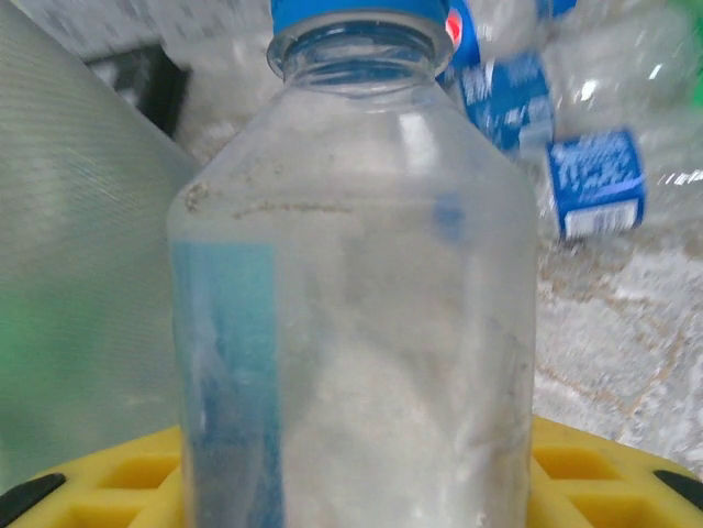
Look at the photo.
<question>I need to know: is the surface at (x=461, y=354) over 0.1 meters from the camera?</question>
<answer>No</answer>
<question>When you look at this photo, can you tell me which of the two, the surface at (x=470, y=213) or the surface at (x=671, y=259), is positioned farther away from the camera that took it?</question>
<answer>The farther one is the surface at (x=671, y=259).</answer>
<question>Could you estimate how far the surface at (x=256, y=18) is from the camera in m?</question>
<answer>Maybe 0.46 meters.</answer>
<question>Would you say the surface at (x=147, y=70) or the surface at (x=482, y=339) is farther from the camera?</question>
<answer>The surface at (x=147, y=70) sits farther back.</answer>
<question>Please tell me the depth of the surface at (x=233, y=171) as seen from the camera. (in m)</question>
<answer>Roughly 0.06 meters.</answer>
